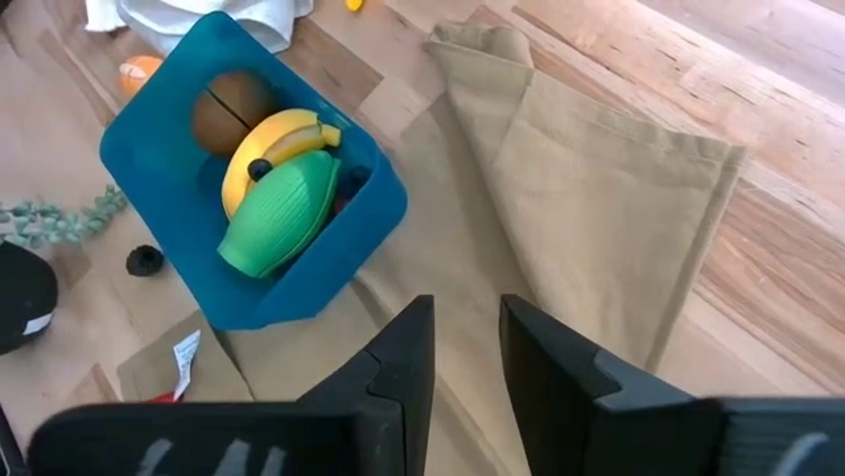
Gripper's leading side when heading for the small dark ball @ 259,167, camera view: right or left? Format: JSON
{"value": "left"}
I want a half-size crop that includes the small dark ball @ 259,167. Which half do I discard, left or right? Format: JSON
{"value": "right"}
